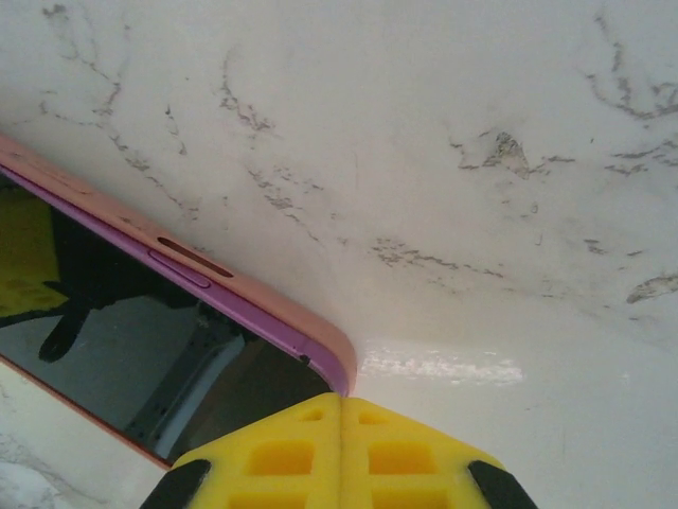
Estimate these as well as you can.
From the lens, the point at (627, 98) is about 7.9 centimeters away.
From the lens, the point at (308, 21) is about 8.8 centimeters away.
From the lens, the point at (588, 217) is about 8.8 centimeters away.
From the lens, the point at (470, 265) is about 9.8 centimeters away.
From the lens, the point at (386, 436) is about 7.2 centimeters away.
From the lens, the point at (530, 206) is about 9.0 centimeters away.
